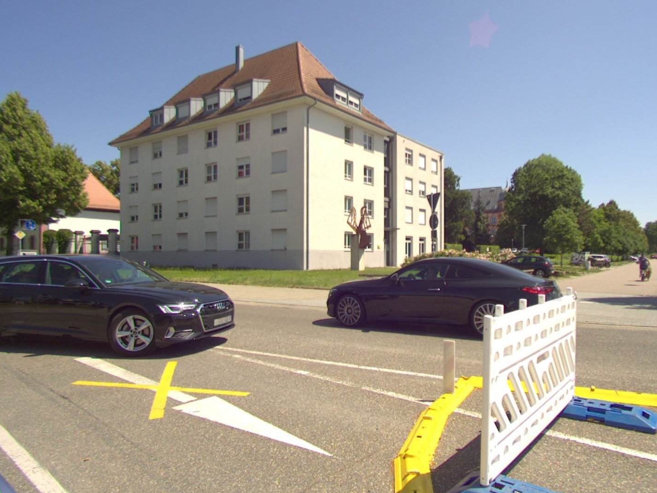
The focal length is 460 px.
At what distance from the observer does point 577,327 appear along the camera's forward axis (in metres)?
6.95

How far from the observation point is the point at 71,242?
53.2 m

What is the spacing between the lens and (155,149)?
4274 cm

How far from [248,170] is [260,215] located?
3684mm

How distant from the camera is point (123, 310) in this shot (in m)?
6.76

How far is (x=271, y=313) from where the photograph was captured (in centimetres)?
1211

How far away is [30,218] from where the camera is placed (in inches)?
1153

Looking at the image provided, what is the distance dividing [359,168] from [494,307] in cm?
2985

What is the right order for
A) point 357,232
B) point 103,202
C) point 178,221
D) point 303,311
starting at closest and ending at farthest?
1. point 303,311
2. point 357,232
3. point 178,221
4. point 103,202

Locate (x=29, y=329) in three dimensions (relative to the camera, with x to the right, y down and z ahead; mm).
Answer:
(-4412, 1191, 7116)

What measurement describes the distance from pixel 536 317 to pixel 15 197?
30.2 m

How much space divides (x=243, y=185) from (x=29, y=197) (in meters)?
13.3

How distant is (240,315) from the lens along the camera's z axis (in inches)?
294

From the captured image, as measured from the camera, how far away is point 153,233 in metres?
42.6

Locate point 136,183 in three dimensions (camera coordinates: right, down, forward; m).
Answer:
(-18.00, -5.80, 44.59)

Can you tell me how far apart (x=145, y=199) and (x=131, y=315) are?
3960 cm

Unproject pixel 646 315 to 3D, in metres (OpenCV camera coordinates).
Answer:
(4.72, 1.00, 6.59)

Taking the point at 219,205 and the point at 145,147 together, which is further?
the point at 145,147

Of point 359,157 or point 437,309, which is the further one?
point 359,157

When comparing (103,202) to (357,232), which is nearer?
(357,232)

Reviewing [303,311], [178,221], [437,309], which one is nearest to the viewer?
[437,309]

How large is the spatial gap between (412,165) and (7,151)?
3146cm

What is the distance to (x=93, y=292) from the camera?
6.78 m
